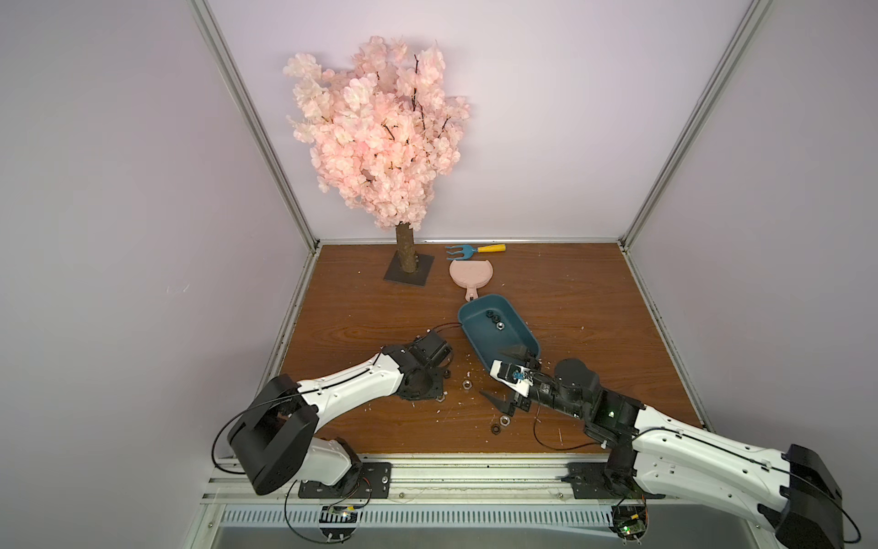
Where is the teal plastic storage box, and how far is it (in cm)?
(487, 322), 101.3 cm
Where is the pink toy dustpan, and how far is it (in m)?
(472, 275), 1.128 m
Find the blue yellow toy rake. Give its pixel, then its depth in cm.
(467, 251), 120.4 cm
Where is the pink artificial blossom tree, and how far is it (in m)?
(380, 123), 0.655 m
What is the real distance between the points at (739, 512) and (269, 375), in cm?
106.8
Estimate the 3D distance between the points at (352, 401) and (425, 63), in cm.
61.6
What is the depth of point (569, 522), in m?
0.702
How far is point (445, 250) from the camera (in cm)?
119.9
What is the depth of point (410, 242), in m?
1.052
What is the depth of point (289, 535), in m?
0.645
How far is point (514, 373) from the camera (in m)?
0.594
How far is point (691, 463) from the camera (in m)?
0.492
